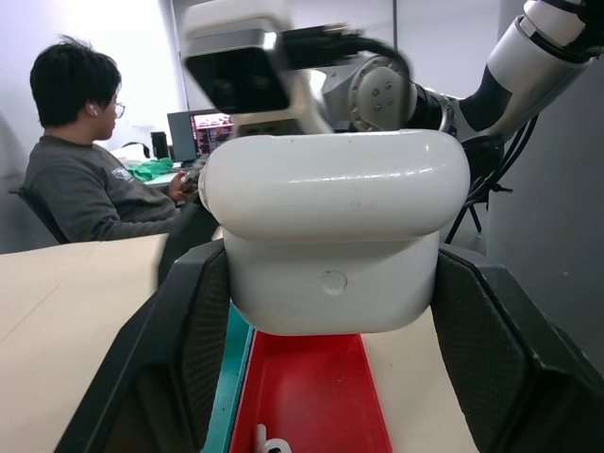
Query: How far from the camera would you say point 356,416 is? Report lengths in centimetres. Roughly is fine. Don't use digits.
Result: twenty-four centimetres
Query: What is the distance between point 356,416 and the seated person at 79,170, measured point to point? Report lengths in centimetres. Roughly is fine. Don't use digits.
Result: ninety-three centimetres
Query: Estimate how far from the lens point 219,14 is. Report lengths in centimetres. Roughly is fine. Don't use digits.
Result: fifteen centimetres
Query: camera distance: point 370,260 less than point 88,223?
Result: yes
